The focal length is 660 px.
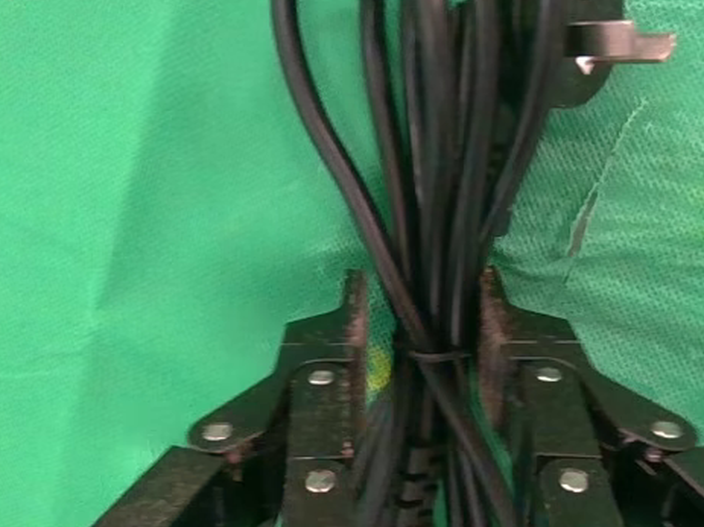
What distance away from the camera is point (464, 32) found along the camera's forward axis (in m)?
0.128

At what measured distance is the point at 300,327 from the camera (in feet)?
0.448

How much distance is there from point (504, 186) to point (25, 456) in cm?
14.8

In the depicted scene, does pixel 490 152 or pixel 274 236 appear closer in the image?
pixel 490 152

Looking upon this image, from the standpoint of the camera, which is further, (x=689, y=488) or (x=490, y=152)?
(x=490, y=152)

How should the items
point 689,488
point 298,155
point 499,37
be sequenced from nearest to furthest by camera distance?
point 689,488
point 499,37
point 298,155

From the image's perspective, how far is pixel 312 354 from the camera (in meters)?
0.126

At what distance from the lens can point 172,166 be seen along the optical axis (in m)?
0.157

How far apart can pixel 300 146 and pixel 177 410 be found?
2.90 inches

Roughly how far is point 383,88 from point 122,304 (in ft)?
0.276

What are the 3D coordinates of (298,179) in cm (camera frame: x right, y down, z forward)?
(-1.2, -1.9, 14.9)

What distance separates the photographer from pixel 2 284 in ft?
0.579

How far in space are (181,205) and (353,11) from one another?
0.194 ft

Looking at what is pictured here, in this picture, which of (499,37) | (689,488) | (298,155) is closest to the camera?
(689,488)

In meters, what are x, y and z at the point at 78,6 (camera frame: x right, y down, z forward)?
(-0.063, -0.060, 0.158)

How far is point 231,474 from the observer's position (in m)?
0.103

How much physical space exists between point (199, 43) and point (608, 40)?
0.087 m

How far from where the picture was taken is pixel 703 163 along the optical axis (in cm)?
12.6

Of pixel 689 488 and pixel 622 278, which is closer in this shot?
pixel 689 488

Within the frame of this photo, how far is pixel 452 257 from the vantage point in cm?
13.8

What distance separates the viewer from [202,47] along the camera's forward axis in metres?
0.151

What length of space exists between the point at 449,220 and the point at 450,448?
5.2 centimetres

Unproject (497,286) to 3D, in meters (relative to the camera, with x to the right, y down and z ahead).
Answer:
(0.032, 0.005, 0.142)
